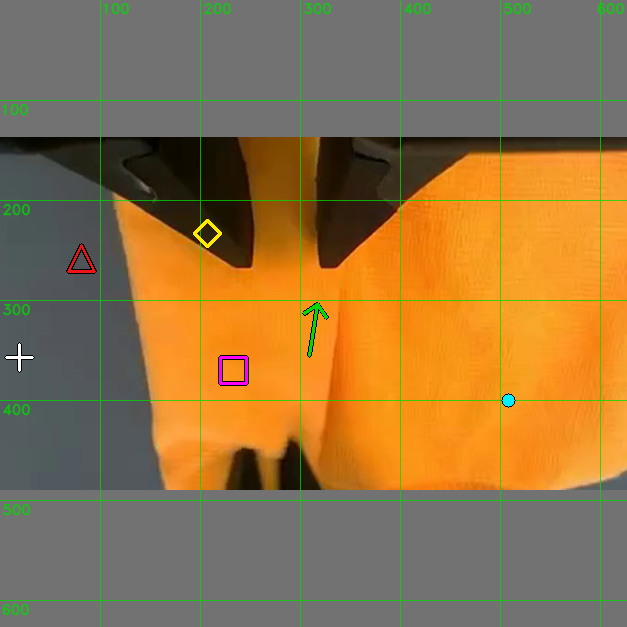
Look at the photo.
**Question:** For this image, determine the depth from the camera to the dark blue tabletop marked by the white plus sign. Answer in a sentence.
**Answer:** From the viewpoint of this photo, the dark blue tabletop marked by the white plus sign is 188 millimeters away.

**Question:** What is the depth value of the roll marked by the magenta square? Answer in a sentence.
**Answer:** In camera coordinates, the roll marked by the magenta square has a depth of 132 millimeters.

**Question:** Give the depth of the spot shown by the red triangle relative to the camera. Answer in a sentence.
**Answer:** The scene depth at the spot shown by the red triangle is 171 millimeters.

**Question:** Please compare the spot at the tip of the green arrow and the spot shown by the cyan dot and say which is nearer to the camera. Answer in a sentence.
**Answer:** Weighing the spot at the tip of the green arrow against the spot shown by the cyan dot for camera distance, the nearer is the spot at the tip of the green arrow.

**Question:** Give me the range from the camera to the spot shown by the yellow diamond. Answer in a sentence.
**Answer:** The camera sees the spot shown by the yellow diamond at a depth of 86 millimeters.

